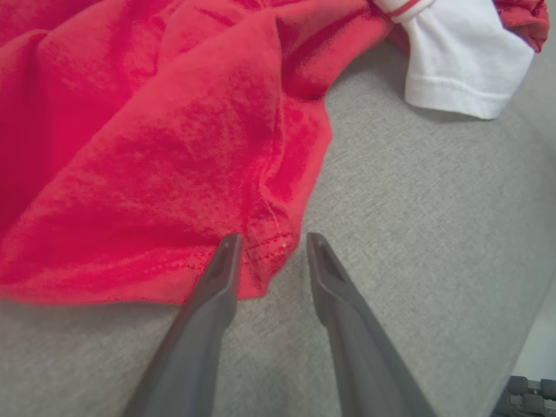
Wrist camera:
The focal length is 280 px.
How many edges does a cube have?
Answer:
A cube has 12 edges.
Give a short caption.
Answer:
Gripper at the edge of red fabric
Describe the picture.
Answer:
A gripper's two dark fingers reach toward a crumpled red cloth on a grey surface, with a white piece of fabric near the top right.
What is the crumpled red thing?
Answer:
A piece of soft fabric, likely clothing
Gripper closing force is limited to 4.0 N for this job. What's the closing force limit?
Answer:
The closing force limit is 4.0 N.
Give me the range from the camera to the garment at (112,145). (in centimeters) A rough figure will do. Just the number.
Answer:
8
